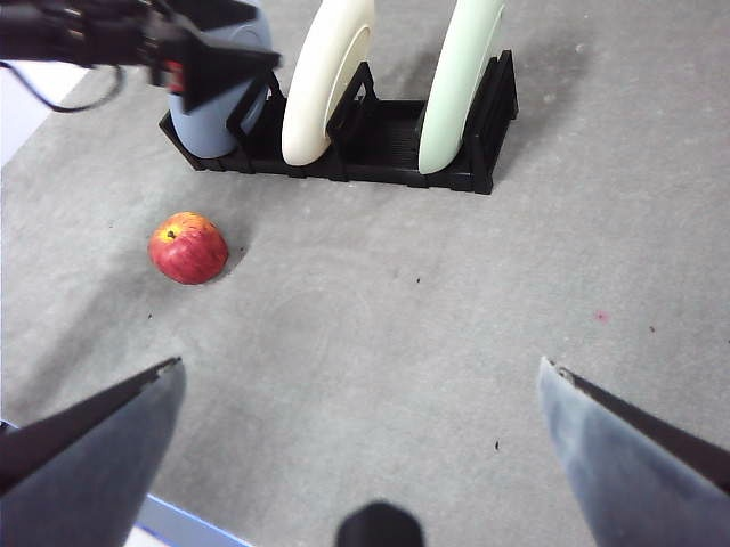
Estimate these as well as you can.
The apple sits 52.0cm from the camera.
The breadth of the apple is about 7.7cm.
